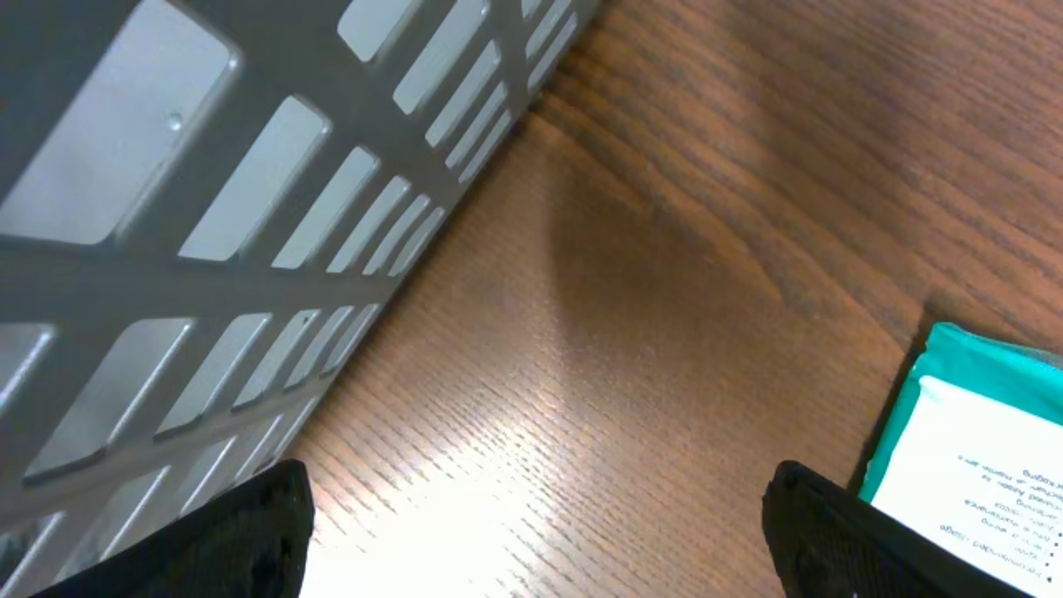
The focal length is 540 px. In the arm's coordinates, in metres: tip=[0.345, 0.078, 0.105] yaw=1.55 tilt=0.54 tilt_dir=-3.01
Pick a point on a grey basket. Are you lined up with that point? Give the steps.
Grey basket: at (241, 142)
Spot straight below the gripper: (560, 410)
Error right in the picture ≈ -0.045 m
Error up in the picture ≈ 0.058 m
Picture right, in the arm's axes = (cos(yaw), sin(yaw)) = (cos(1.55), sin(1.55)) = (0.021, 1.000)
Picture up, in the arm's axes = (-sin(yaw), cos(yaw)) = (-1.000, 0.021)
Move = error right * picture right + error up * picture up = -0.045 * (0.021, 1.000) + 0.058 * (-1.000, 0.021) = (-0.059, -0.044) m
Goal = tip + move = (0.345, 0.078) + (-0.059, -0.044) = (0.286, 0.034) m
Length of the move = sqrt((-0.059)^2 + (-0.044)^2) = 0.074 m
Lined up (within 0.02 m)? 0.074 >= 0.02, so no
